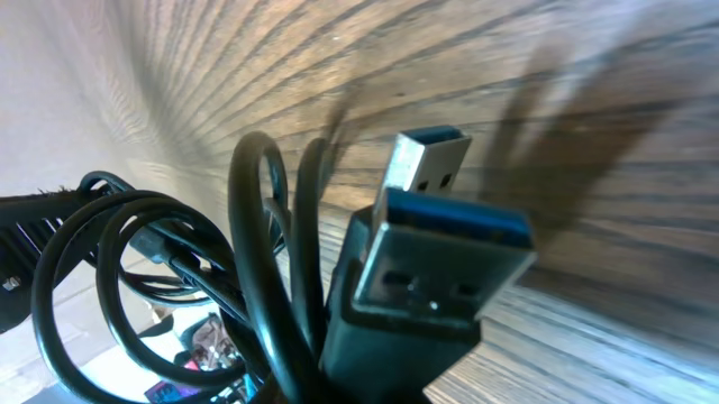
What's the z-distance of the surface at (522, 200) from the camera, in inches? Approximately 2.7 inches
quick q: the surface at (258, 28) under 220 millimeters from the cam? Yes
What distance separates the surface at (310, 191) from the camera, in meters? Approximately 0.084 meters
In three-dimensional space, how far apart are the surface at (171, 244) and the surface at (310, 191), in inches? Approximately 3.8 inches
